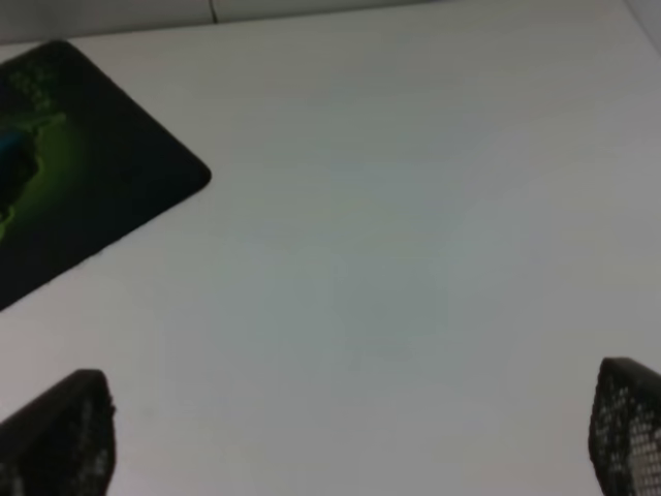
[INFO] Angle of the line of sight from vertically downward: 38°
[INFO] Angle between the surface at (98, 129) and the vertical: 89°
